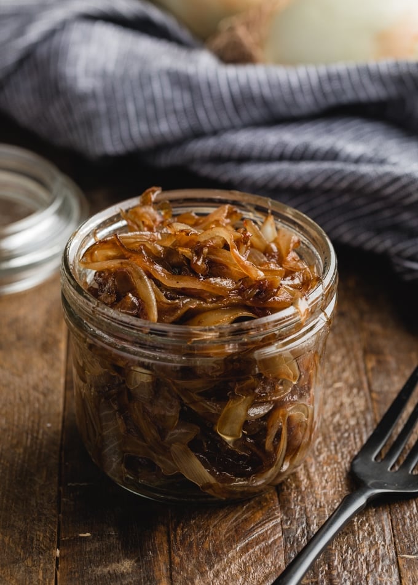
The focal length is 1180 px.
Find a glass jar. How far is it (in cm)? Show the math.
Location: (199, 373)
Edge pixels: (130, 489), (295, 211)
Span in the image = sqrt((295 - 130)^2 + (489 - 211)^2) = 323 px
True span ≈ 10.9 cm
Distance = focal length * true span / span in the image = 1180 * 10.9 / 323 = 39.8 cm
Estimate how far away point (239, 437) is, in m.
0.391
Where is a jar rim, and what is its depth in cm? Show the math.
Location: (201, 330)
Edge pixels: (61, 271), (336, 265)
Span in the image = sqrt((336 - 61)^2 + (271 - 265)^2) = 275 px
True span ≈ 9.4 cm
Distance = focal length * true span / span in the image = 1180 * 9.4 / 275 = 40.3 cm
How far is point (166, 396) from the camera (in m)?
0.390
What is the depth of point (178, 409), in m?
0.390
